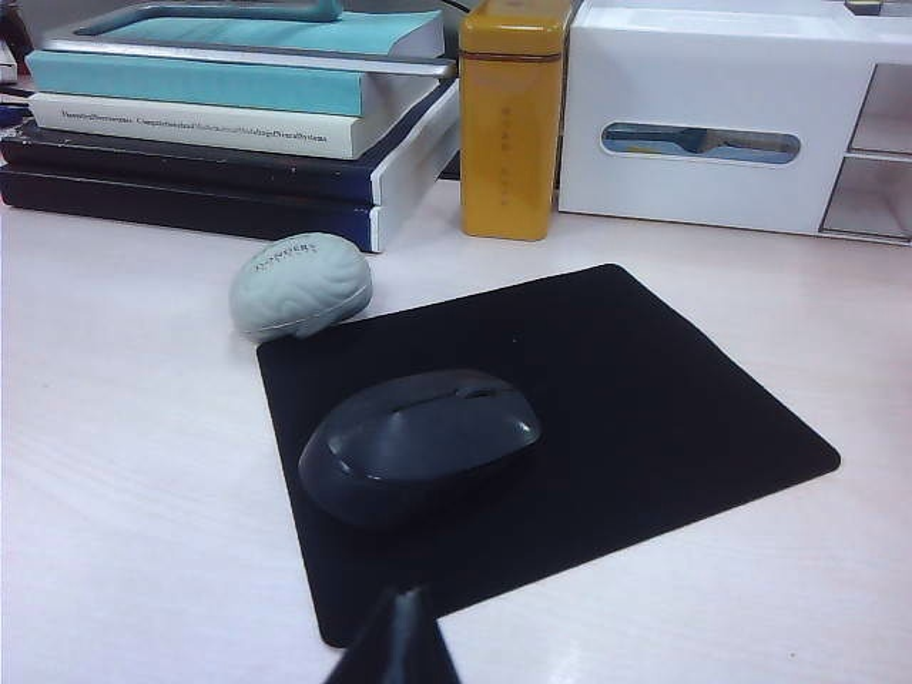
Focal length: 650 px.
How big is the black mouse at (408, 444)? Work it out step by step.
Actual span ~ 9.6 cm
Edge pixels: (309, 492), (519, 392)
Span in the image = sqrt((519 - 309)**2 + (492 - 392)**2) = 233 px
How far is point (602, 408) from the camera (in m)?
0.302
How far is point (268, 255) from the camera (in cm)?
32.6
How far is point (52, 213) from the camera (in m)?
0.476
